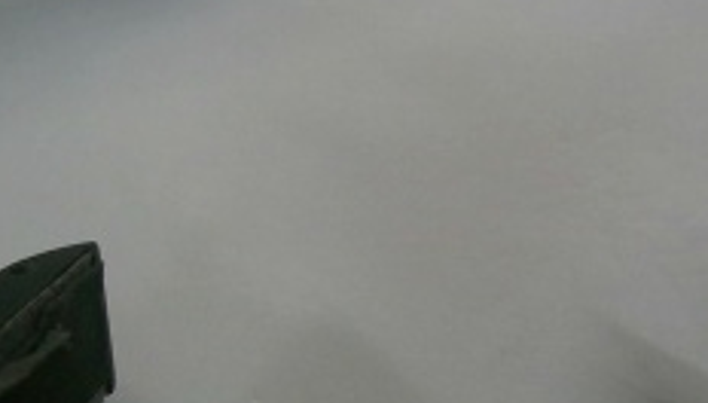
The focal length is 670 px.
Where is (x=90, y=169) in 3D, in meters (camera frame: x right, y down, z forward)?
(-0.059, -0.007, 0.150)

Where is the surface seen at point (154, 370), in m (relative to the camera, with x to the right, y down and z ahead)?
(-0.037, 0.032, 0.122)

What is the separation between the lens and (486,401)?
0.112m

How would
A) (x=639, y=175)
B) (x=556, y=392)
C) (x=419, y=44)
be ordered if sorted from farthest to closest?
1. (x=419, y=44)
2. (x=639, y=175)
3. (x=556, y=392)

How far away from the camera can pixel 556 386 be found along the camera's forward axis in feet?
0.367

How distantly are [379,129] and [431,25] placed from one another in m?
0.034

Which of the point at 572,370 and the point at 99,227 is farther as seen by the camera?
the point at 99,227

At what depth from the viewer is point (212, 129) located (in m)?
0.152

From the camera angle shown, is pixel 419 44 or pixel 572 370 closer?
pixel 572 370

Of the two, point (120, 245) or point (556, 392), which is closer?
point (556, 392)

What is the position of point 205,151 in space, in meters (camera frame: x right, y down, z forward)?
(-0.033, -0.011, 0.149)

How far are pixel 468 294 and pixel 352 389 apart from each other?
0.028 meters

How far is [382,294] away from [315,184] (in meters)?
0.029

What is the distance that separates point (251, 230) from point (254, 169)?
15mm

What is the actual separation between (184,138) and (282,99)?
0.024m

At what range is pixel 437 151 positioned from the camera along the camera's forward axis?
14.2 centimetres

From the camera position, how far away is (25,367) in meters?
0.068

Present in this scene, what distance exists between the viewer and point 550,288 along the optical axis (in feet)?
0.400

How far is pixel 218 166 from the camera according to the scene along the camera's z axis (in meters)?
0.146

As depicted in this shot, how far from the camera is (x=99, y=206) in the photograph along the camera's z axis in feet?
0.474

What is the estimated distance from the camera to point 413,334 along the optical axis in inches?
4.74

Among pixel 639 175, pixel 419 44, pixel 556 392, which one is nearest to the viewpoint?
pixel 556 392

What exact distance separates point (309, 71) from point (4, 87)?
7.7 centimetres
